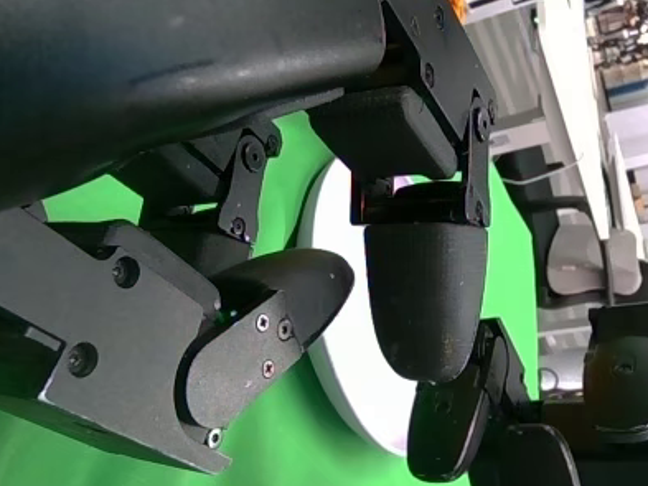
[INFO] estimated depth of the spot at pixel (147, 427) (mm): 89
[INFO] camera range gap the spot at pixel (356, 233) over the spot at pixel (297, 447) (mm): 82
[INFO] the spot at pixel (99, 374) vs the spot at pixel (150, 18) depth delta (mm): 22
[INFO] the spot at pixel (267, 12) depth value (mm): 71
